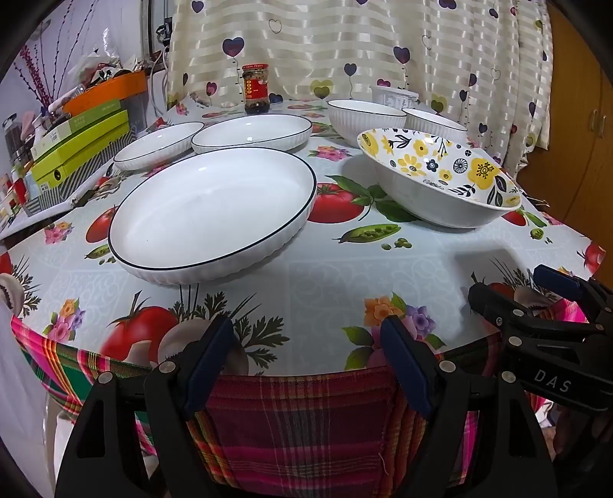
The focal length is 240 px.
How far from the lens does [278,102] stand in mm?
622

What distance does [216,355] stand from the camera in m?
0.088

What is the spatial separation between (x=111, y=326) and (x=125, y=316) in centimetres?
1.4

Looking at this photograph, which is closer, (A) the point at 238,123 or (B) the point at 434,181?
(B) the point at 434,181

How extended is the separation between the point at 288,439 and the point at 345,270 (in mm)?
108

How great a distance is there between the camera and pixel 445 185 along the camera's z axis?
22.9 cm

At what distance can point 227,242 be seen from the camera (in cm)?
16.6

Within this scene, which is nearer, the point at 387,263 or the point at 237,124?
the point at 387,263

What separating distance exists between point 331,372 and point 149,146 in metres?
0.476

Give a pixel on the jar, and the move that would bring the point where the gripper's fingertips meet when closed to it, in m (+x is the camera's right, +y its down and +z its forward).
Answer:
(255, 88), offset (-0.118, -0.440, 0.322)

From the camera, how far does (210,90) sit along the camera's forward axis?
55.6 centimetres

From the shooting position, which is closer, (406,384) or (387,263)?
(406,384)

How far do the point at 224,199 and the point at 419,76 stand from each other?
2.423 feet

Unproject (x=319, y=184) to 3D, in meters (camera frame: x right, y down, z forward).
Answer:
(0.015, -0.074, 0.230)

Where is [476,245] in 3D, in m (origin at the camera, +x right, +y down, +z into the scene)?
(0.153, -0.010, 0.170)

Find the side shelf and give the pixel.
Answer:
(82, 130)

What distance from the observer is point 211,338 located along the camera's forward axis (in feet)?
0.291

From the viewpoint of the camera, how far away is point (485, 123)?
2.084 feet

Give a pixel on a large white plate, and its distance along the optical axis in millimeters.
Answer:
[213,214], 189 millimeters

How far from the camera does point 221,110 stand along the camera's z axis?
0.588 m
